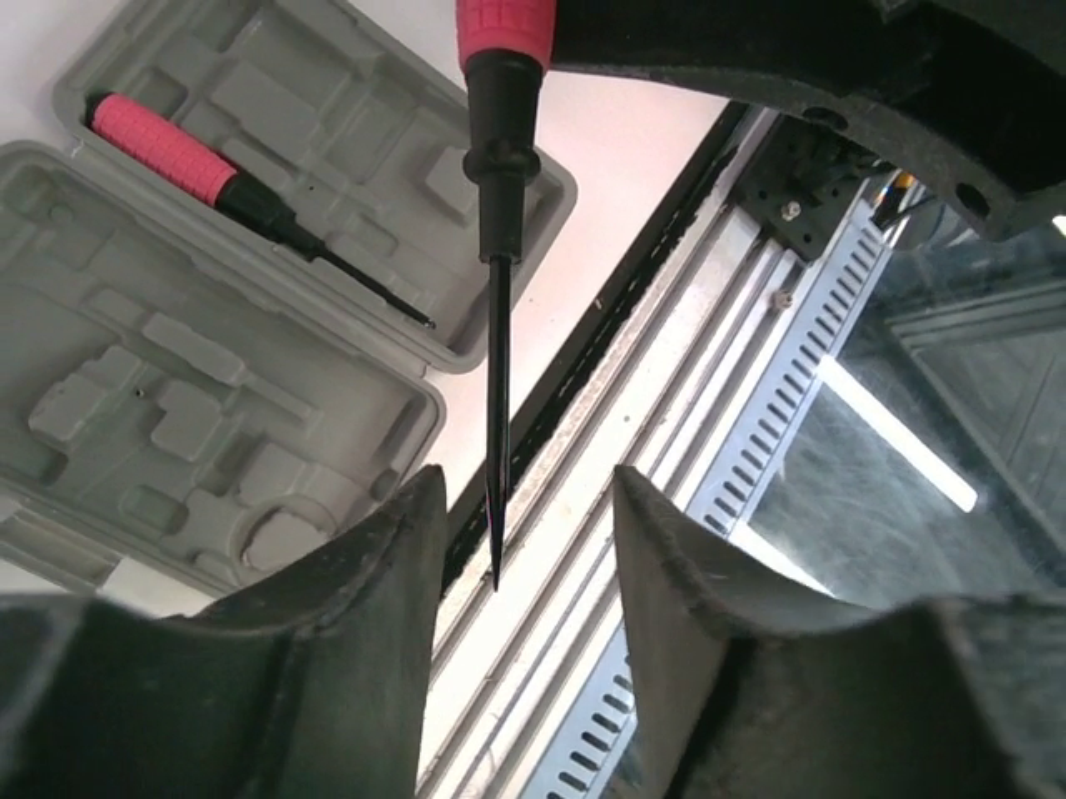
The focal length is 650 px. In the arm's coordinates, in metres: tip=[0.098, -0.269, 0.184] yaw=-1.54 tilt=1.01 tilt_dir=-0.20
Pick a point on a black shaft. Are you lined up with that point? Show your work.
Black shaft: at (497, 461)
Spot straight below the gripper: (408, 471)
Gap right in the image ~ -0.011 m (measured parallel to the ground, though from here the point appears right of the landing spot)
Gap up in the image ~ 0.004 m
Image right, in the arm's axes = (cos(yaw), sin(yaw)) = (cos(-1.54), sin(-1.54)) = (0.031, -1.000)
Image up, in the arm's axes = (-sin(yaw), cos(yaw)) = (1.000, 0.031)
Move = gap right * image right + gap up * image up = -0.011 * (0.031, -1.000) + 0.004 * (1.000, 0.031) = (0.004, 0.011) m
New position = tip + move = (0.098, -0.269) + (0.004, 0.011) = (0.102, -0.258) m
Length of the move = sqrt(0.004**2 + 0.011**2) = 0.012 m
Lined up (within 0.02 m)? 0.012 < 0.02, so yes
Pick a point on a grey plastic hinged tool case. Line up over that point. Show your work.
Grey plastic hinged tool case: at (217, 400)
Spot straight below the gripper: (408, 471)
Gap right in the image ~ -0.083 m
Gap up in the image ~ 0.031 m
Image right, in the arm's axes = (cos(yaw), sin(yaw)) = (cos(-1.54), sin(-1.54)) = (0.031, -1.000)
Image up, in the arm's axes = (-sin(yaw), cos(yaw)) = (1.000, 0.031)
Move = gap right * image right + gap up * image up = -0.083 * (0.031, -1.000) + 0.031 * (1.000, 0.031) = (0.028, 0.084) m
New position = tip + move = (0.098, -0.269) + (0.028, 0.084) = (0.126, -0.185) m
Length of the move = sqrt(0.028**2 + 0.084**2) = 0.089 m
Lined up before moving (within 0.02 m)? 0.089 >= 0.02, so no
